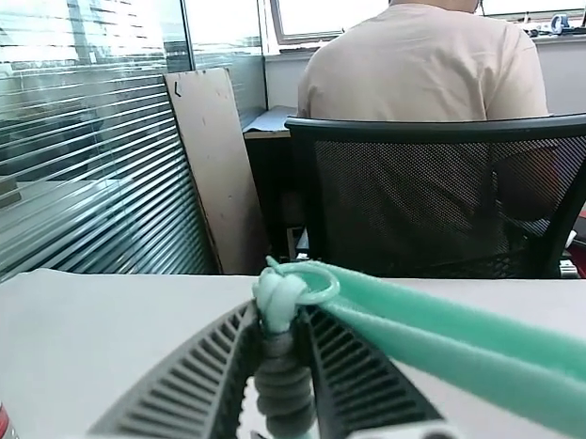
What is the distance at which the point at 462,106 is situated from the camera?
0.703m

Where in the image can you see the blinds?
(79,156)

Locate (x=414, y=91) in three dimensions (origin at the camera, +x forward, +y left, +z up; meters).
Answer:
(0.713, -0.201, 0.212)

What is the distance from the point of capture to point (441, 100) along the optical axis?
70.3cm

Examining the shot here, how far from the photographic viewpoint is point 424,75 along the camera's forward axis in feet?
2.316

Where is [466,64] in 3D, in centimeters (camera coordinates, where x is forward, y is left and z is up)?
(67.9, -27.2, 24.4)

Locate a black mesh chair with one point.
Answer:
(445,197)

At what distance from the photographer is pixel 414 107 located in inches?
28.23

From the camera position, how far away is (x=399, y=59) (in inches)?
28.34

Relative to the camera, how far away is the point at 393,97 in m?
0.726

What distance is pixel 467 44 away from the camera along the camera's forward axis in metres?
0.686

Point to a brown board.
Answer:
(214, 165)

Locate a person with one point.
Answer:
[421, 62]

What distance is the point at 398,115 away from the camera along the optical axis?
28.63 inches
